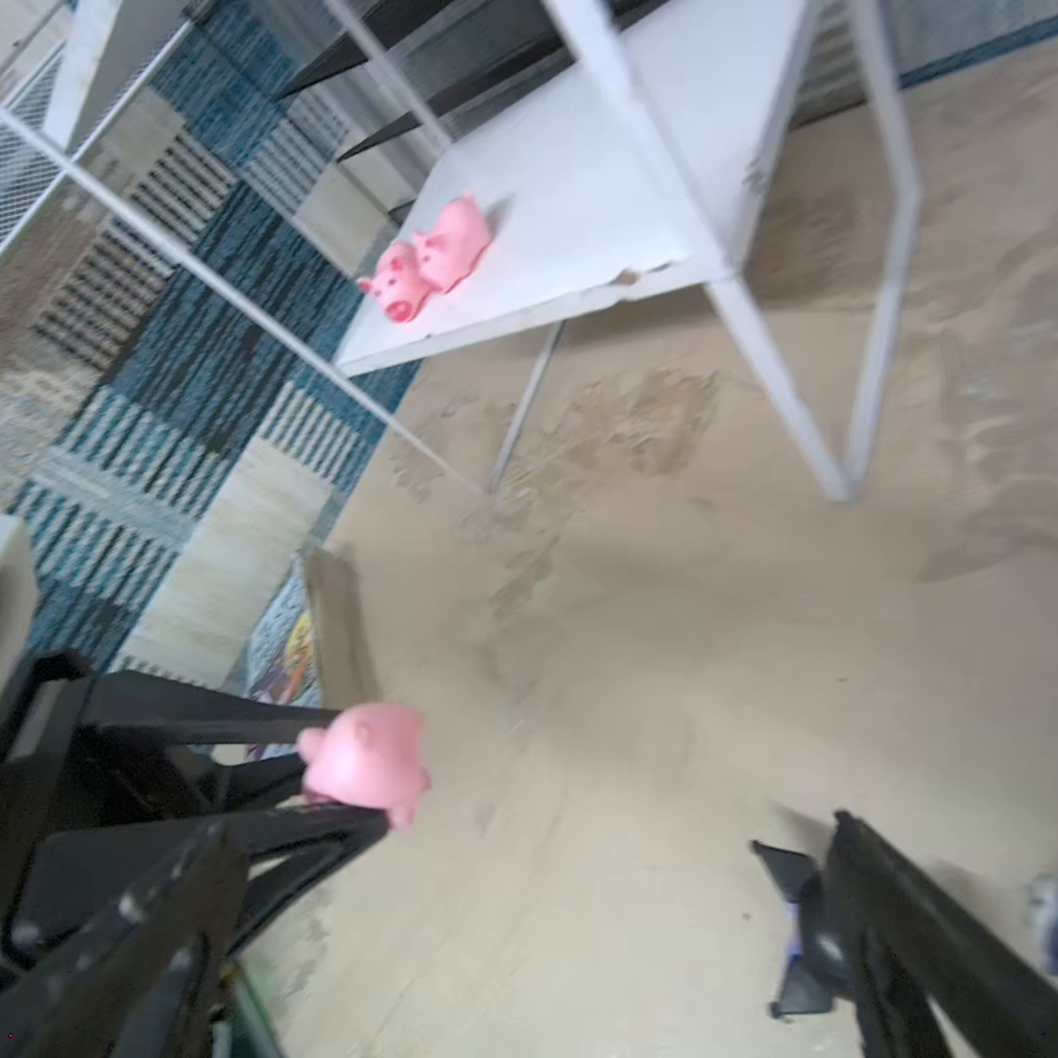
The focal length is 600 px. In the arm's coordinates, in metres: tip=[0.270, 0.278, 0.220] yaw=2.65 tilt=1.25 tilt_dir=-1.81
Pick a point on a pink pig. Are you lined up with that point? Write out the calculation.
Pink pig: pixel (359, 755)
Going straight down, the gripper lands at: (870, 968)
Gap right in the image: about -0.071 m
Gap up in the image: about 0.037 m
Image right, in the arm's axes = (cos(yaw), sin(yaw)) = (cos(2.65), sin(2.65)) = (-0.882, 0.472)
Image up, in the arm's axes = (-sin(yaw), cos(yaw)) = (-0.472, -0.882)
Move = gap right * image right + gap up * image up = -0.071 * (-0.882, 0.472) + 0.037 * (-0.472, -0.882) = (0.045, -0.066) m
Target = tip + move = (0.270, 0.278) + (0.045, -0.066) = (0.315, 0.212) m
Length of the move = sqrt(0.045^2 + (-0.066)^2) = 0.080 m
Lined up (within 0.02 m)? 0.080 >= 0.02, so no
